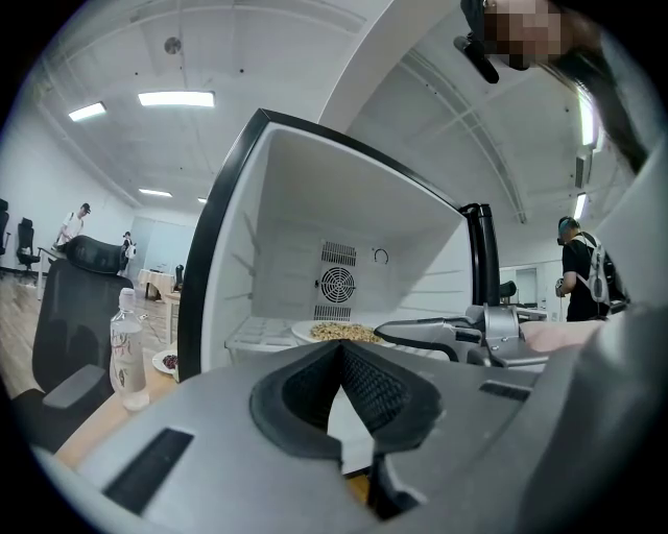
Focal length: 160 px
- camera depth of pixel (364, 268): 39.2 cm
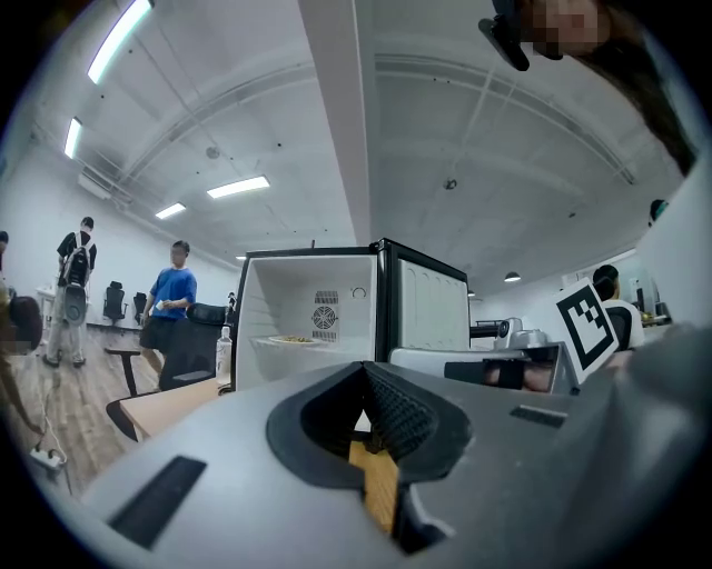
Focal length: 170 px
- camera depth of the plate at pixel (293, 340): 41.5 cm
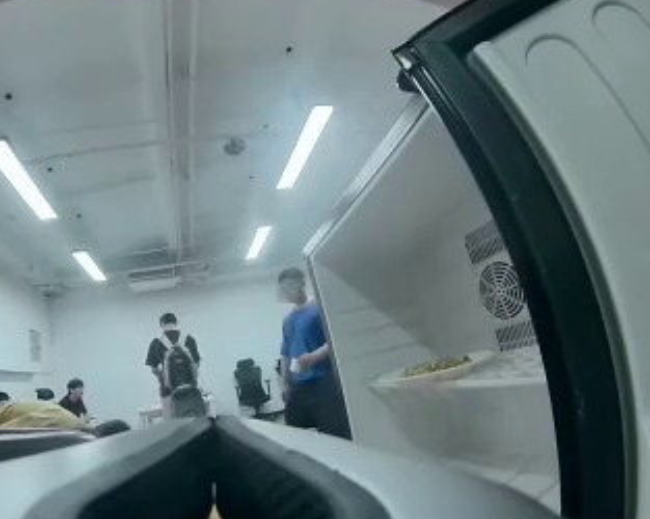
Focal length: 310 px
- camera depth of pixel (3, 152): 141.7 cm
